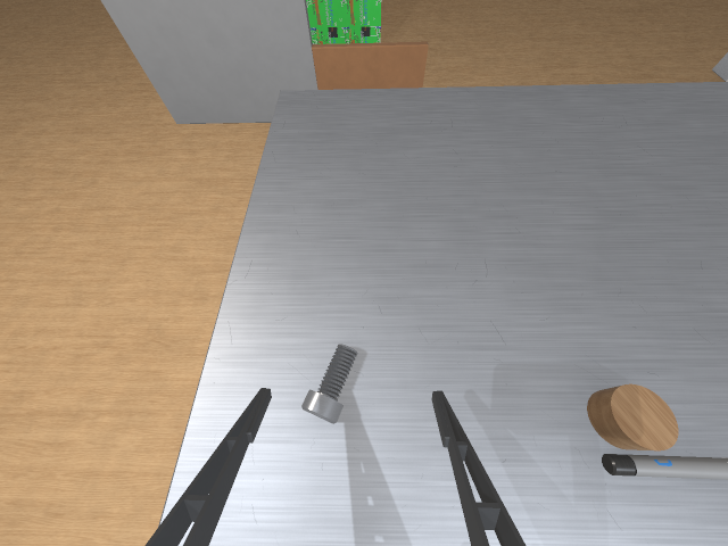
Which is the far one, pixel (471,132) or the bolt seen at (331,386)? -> pixel (471,132)
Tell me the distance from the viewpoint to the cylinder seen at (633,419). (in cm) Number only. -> 17.0
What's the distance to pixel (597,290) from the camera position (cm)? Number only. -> 23.7
